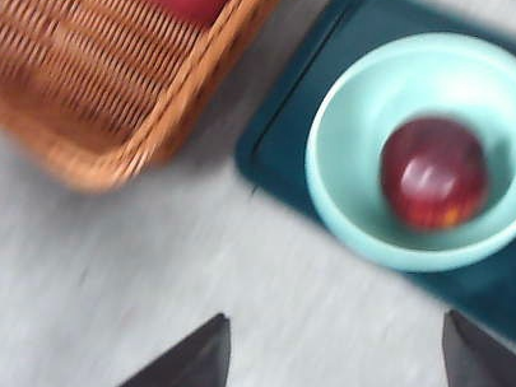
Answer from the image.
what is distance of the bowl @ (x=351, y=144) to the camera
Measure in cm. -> Approximately 32.1 cm
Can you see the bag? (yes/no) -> No
